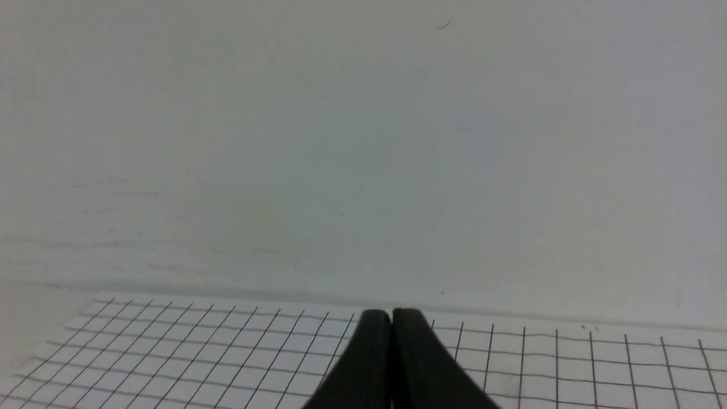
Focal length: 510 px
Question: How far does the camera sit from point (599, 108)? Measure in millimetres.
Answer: 618mm

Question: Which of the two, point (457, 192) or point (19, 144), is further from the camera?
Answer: point (19, 144)

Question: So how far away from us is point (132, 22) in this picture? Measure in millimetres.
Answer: 721mm

